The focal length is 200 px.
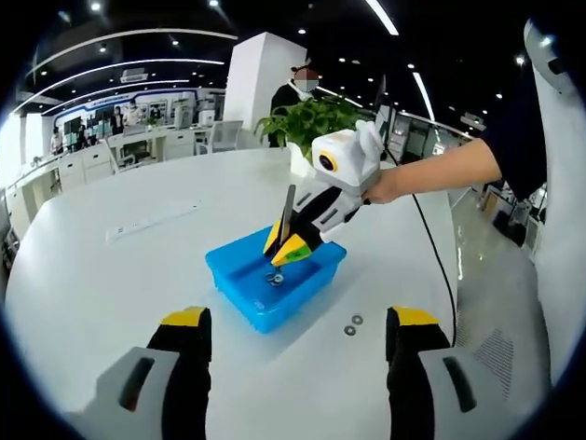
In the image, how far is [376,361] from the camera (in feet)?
0.573

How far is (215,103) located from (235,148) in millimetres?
4043

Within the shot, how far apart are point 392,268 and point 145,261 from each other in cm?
44.8

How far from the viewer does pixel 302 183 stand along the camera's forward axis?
69.7 cm

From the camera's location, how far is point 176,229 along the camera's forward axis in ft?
1.161

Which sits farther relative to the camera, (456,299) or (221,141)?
(221,141)

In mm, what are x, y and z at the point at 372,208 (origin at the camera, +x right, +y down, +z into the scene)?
(246, -37, 579)

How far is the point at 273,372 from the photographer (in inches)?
6.33

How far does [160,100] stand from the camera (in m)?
3.936

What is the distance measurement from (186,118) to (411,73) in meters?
4.382

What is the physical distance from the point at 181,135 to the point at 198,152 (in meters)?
0.361

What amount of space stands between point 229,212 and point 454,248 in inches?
24.35

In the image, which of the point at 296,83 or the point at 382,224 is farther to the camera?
the point at 296,83

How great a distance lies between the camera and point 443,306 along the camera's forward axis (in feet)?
0.806

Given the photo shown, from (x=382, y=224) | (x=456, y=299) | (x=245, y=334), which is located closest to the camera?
(x=245, y=334)

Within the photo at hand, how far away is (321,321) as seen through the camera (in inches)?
9.00

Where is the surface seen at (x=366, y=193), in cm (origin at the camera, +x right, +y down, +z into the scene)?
(9.6, -3.5, 24.3)

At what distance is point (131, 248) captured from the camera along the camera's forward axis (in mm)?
277

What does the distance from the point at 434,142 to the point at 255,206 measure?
19.244ft

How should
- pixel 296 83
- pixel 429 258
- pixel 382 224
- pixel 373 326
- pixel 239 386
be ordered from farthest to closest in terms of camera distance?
1. pixel 296 83
2. pixel 382 224
3. pixel 429 258
4. pixel 373 326
5. pixel 239 386

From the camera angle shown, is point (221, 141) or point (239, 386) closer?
point (239, 386)

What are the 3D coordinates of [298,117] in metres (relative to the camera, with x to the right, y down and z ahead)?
(0.018, -0.358, 0.627)

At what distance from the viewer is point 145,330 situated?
0.162m
